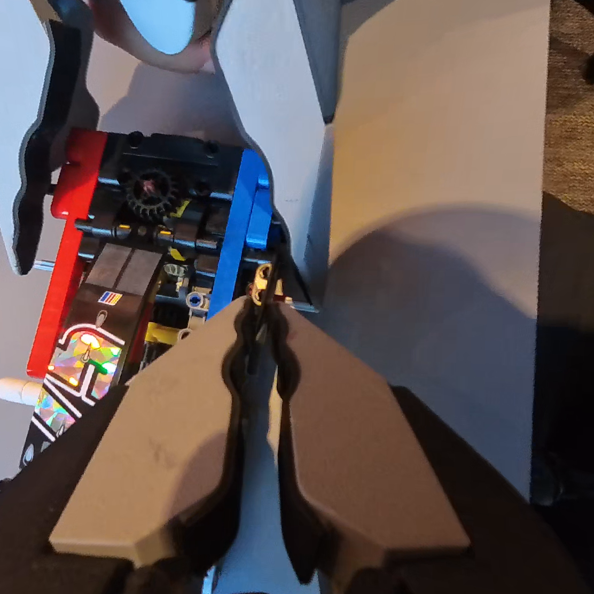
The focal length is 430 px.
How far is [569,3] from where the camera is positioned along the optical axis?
3.565ft

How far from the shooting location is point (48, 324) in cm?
15.8

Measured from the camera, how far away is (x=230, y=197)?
0.555 feet

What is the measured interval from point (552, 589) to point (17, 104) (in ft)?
0.601

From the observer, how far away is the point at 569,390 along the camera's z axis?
0.933 feet

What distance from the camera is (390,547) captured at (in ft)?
0.201

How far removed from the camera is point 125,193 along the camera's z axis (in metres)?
0.169

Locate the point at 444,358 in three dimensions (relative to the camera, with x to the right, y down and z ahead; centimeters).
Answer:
(6.5, 2.9, 19.7)

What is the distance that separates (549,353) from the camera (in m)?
0.297

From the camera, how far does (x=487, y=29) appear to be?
0.244 meters

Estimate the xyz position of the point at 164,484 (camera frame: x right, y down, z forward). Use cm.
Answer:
(-2.3, 3.2, 6.9)

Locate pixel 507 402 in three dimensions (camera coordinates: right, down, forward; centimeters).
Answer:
(9.1, 4.7, 19.1)

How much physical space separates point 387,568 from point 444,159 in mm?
203

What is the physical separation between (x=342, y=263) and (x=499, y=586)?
163 millimetres

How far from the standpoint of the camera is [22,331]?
20.4 centimetres
